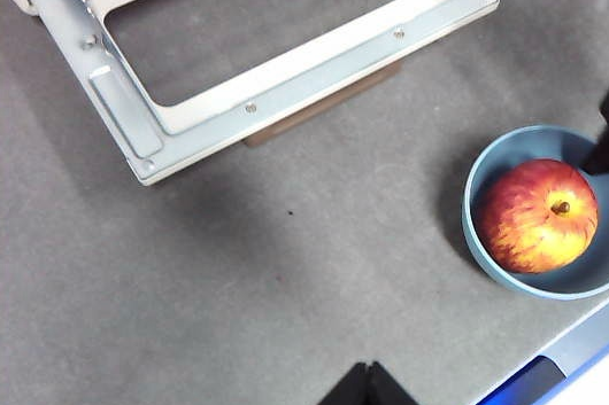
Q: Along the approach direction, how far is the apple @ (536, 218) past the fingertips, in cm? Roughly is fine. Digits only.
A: 21
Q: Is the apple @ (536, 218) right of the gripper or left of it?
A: right
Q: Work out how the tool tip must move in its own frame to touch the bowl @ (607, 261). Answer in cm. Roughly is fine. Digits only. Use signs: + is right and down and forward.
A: [17, 5, 23]
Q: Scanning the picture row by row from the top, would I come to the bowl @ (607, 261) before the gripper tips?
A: yes
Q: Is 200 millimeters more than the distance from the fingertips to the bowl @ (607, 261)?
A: no
